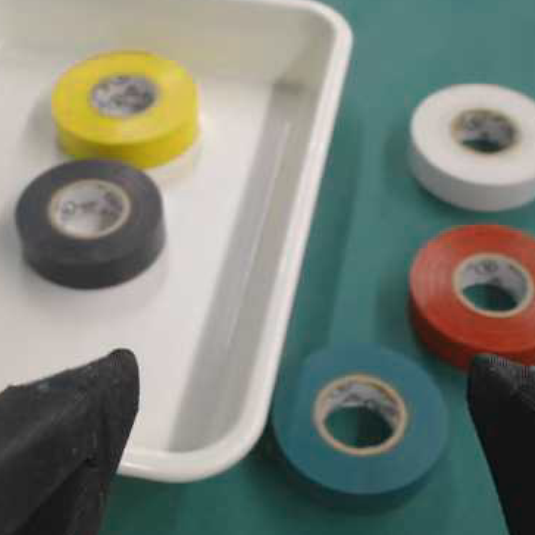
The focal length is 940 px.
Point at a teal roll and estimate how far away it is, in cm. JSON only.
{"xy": [379, 471], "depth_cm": 35.5}
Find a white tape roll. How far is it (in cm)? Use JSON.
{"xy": [484, 143], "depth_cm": 49.0}
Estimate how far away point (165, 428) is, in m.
0.384
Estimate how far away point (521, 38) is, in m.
0.550
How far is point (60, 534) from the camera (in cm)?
13.3
